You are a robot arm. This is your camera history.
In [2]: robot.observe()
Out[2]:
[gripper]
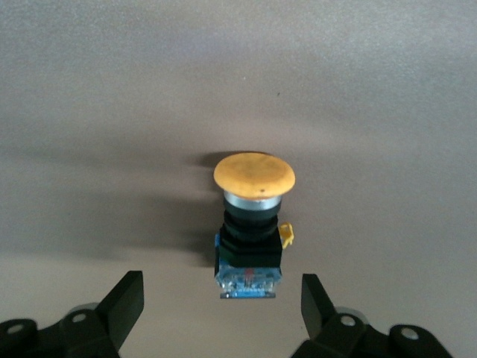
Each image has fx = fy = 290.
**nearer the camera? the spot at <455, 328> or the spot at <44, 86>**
spot at <44, 86>

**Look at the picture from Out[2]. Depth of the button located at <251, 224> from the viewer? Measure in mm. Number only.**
142

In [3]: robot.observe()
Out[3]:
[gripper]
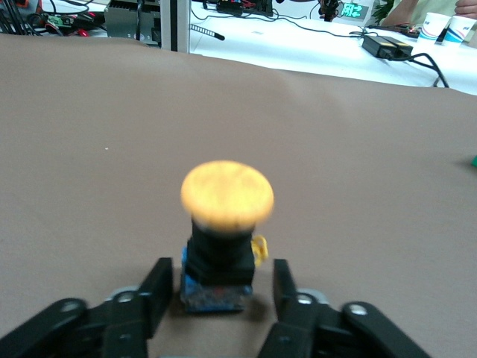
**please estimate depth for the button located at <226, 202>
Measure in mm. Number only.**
112

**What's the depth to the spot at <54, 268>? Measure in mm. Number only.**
156

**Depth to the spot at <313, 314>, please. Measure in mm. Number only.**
104

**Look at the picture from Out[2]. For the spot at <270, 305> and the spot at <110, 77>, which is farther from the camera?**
spot at <270, 305>

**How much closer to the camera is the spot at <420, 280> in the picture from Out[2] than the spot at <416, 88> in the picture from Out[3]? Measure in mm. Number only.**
309

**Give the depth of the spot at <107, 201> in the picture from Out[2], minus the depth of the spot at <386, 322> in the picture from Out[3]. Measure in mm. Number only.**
65

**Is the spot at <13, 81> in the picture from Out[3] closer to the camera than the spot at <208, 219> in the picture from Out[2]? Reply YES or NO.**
NO

